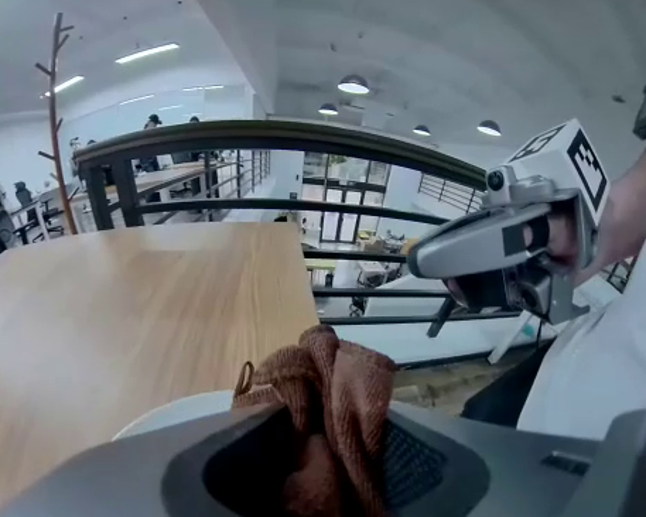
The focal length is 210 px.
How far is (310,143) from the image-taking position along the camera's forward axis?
58.0cm

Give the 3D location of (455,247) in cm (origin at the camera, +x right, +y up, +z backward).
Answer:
(8.5, 0.9, -12.6)

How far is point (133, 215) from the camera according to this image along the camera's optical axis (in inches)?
23.77

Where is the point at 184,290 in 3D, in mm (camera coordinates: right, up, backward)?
(-197, -40, -271)

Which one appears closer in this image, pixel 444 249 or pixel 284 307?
pixel 444 249

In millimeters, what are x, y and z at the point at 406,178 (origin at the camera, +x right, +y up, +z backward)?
(2615, 2589, -6524)

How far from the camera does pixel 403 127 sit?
212.01 inches

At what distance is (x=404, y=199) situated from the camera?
6830 mm

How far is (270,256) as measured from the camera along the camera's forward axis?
38.4 centimetres

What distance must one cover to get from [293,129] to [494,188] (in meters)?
0.54

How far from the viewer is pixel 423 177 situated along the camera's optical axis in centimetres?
640.9

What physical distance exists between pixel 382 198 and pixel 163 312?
721.7 centimetres

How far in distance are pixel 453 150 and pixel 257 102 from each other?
5057 mm

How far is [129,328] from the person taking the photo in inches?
7.62

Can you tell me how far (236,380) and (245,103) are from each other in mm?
4929

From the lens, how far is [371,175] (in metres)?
6.55

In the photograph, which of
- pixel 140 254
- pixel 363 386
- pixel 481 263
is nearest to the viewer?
pixel 363 386

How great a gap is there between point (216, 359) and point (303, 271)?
0.639ft

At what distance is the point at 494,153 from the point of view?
423.1cm

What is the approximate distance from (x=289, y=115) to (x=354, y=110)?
1.65 meters

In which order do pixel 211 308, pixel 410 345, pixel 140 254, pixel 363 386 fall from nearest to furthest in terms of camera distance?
pixel 363 386 → pixel 211 308 → pixel 140 254 → pixel 410 345

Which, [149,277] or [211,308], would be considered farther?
[149,277]

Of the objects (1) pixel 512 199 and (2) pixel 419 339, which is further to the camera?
(2) pixel 419 339
